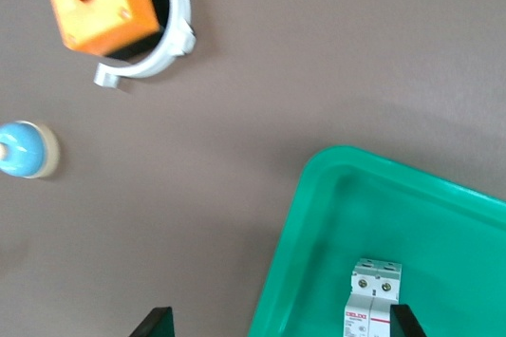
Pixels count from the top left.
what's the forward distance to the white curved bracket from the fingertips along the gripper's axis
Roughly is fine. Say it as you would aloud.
nineteen centimetres
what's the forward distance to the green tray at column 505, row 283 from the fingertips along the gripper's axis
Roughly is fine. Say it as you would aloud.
twelve centimetres
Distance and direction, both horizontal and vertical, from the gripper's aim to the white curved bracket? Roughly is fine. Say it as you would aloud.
ten centimetres to the left and sixteen centimetres up
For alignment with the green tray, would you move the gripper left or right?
right
